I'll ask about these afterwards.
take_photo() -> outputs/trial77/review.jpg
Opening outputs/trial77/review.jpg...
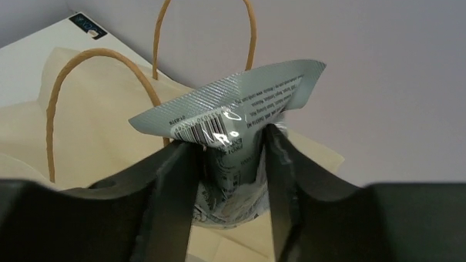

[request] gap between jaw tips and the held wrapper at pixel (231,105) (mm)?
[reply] 37
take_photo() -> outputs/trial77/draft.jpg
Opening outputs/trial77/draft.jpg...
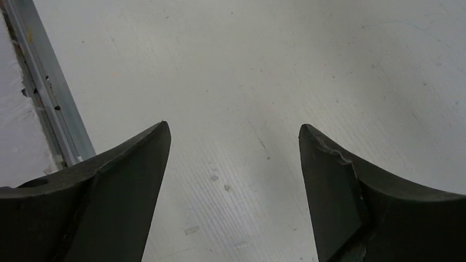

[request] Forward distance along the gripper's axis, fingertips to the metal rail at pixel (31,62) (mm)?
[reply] 168
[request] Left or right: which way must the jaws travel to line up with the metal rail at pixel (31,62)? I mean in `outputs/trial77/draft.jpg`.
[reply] left
